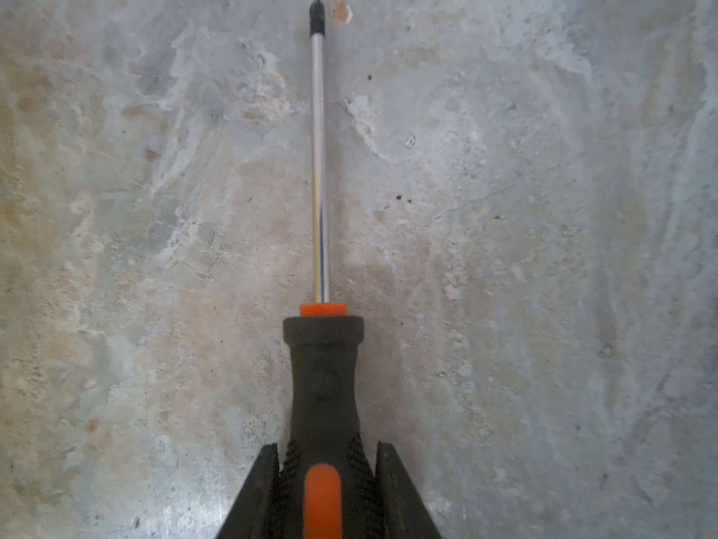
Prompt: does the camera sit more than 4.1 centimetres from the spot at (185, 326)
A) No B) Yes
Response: B)

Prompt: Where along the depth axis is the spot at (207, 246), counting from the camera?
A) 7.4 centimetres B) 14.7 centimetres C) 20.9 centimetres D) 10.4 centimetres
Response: D)

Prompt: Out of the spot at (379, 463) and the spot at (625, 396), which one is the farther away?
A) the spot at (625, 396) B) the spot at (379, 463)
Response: A)

